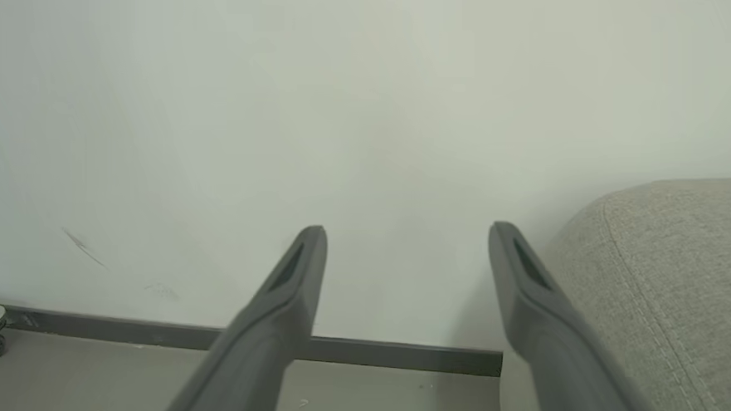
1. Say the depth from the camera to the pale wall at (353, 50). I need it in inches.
The pale wall at (353, 50) sits 13.2 inches from the camera.
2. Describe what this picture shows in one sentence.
Two grey gripper fingers point toward a plain pale wall with a dark grey strip along its base, with a grey floor below and a rounded, fabric-covered padded object on the right.
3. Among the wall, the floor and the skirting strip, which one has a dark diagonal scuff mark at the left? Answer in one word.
Wall
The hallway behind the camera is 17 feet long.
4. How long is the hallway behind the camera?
17 feet
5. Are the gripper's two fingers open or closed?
open, with a gap between them
